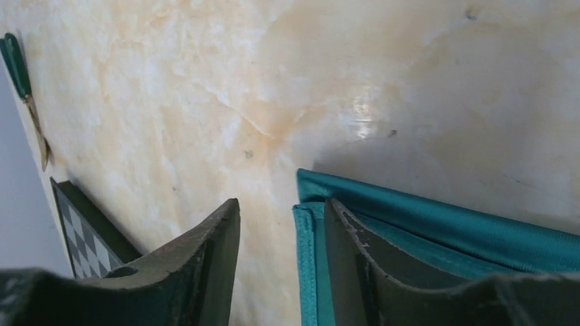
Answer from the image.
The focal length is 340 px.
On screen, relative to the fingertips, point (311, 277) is lower.
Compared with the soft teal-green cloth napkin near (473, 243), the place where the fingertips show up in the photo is higher.
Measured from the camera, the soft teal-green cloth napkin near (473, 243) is 11.6 cm away.
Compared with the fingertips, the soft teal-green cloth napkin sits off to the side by 6.7 cm to the right.
